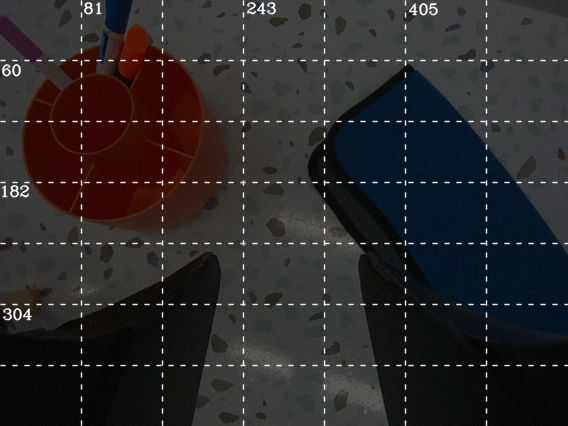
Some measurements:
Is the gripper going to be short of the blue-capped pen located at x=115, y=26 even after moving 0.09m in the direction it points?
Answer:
Yes
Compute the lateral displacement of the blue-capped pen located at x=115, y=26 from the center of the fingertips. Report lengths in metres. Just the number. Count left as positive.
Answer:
+0.130
